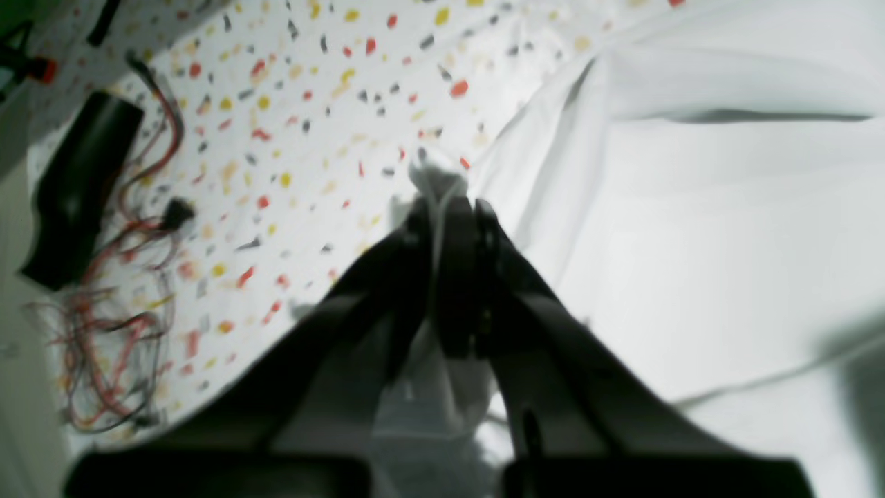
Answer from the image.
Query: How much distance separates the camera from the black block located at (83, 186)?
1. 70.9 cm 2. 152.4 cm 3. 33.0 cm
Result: 3. 33.0 cm
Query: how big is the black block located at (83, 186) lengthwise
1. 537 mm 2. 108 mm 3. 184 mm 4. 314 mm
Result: 3. 184 mm
